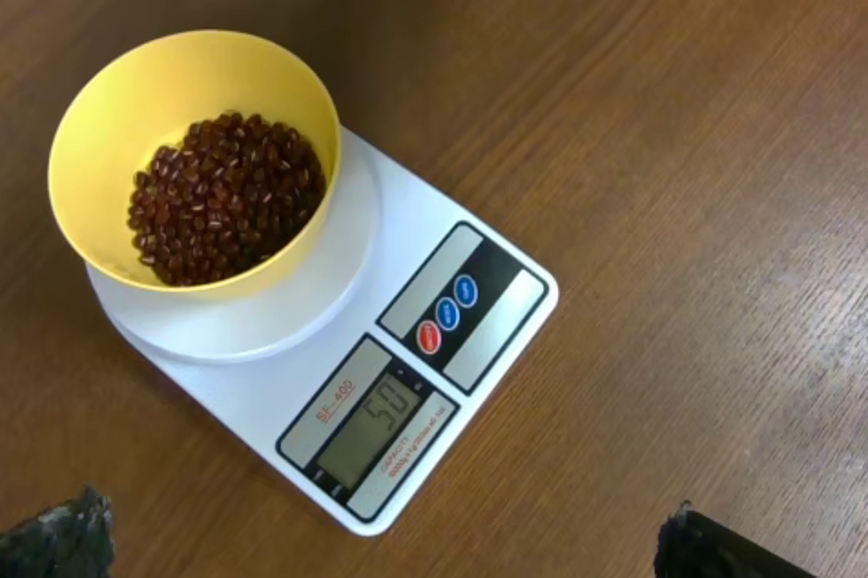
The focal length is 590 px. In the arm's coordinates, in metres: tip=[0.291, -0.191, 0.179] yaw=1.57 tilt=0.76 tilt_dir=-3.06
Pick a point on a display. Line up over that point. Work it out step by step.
Display: pixel (382, 412)
Where the gripper would land: (423, 522)
Gap right in the image ≈ -0.018 m
Gap up in the image ≈ 0.048 m
Image right, in the arm's axes = (cos(yaw), sin(yaw)) = (cos(1.57), sin(1.57)) = (0.001, 1.000)
Image up, in the arm's axes = (-sin(yaw), cos(yaw)) = (-1.000, 0.001)
Move = gap right × image right + gap up × image up = -0.018 × (0.001, 1.000) + 0.048 × (-1.000, 0.001) = (-0.048, -0.018) m
Target = tip + move = (0.291, -0.191) + (-0.048, -0.018) = (0.243, -0.209) m
Length of the move = √((-0.048)² + (-0.018)²) = 0.051 m
Lined up before moving (within 0.02 m)? 0.051 ≥ 0.02, so no
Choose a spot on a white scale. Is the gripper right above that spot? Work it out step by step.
White scale: pixel (345, 365)
Where the gripper would land: (423, 522)
Gap right in the image ≈ -0.034 m
Gap up in the image ≈ 0.069 m
Image right, in the arm's axes = (cos(yaw), sin(yaw)) = (cos(1.57), sin(1.57)) = (0.001, 1.000)
Image up, in the arm's axes = (-sin(yaw), cos(yaw)) = (-1.000, 0.001)
Move = gap right × image right + gap up × image up = -0.034 × (0.001, 1.000) + 0.069 × (-1.000, 0.001) = (-0.069, -0.034) m
Target = tip + move = (0.291, -0.191) + (-0.069, -0.034) = (0.222, -0.225) m
Length of the move = √((-0.069)² + (-0.034)²) = 0.077 m
Lined up (within 0.02 m)? 0.077 ≥ 0.02, so no
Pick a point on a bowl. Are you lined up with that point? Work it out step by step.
Bowl: pixel (199, 73)
Where the gripper would land: (423, 522)
Gap right in the image ≈ -0.097 m
Gap up in the image ≈ 0.193 m
Image right, in the arm's axes = (cos(yaw), sin(yaw)) = (cos(1.57), sin(1.57)) = (0.001, 1.000)
Image up, in the arm's axes = (-sin(yaw), cos(yaw)) = (-1.000, 0.001)
Move = gap right × image right + gap up × image up = -0.097 × (0.001, 1.000) + 0.193 × (-1.000, 0.001) = (-0.193, -0.097) m
Target = tip + move = (0.291, -0.191) + (-0.193, -0.097) = (0.098, -0.288) m
Length of the move = √((-0.193)² + (-0.097)²) = 0.216 m
Lined up (within 0.02 m)? 0.216 ≥ 0.02, so no
